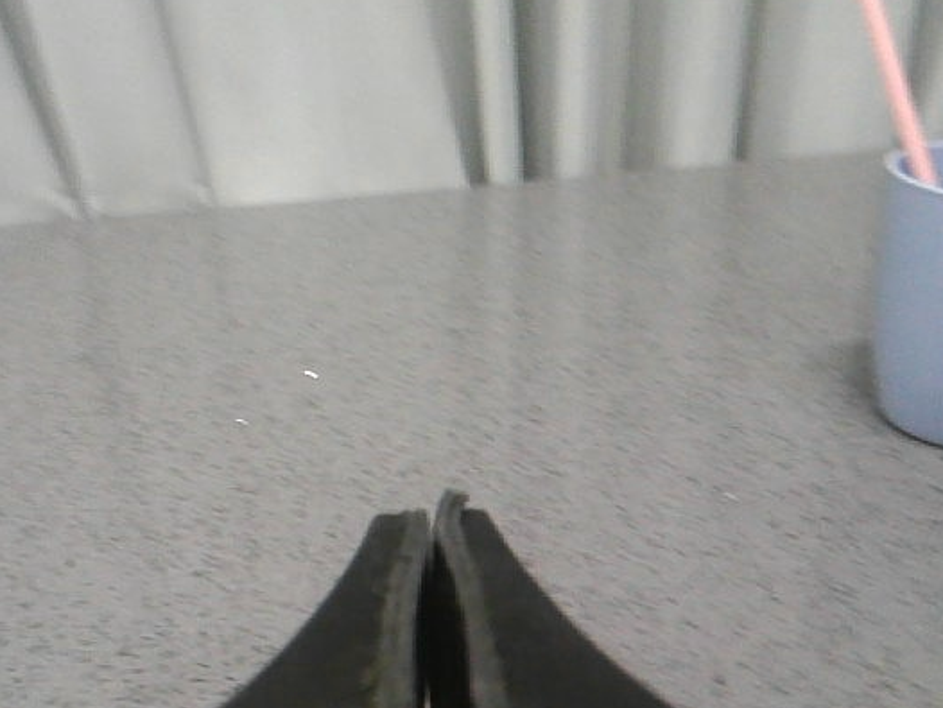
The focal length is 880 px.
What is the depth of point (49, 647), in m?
0.283
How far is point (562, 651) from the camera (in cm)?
8.1
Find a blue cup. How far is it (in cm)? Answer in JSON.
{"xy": [938, 269], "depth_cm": 31.4}
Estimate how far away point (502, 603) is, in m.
0.092
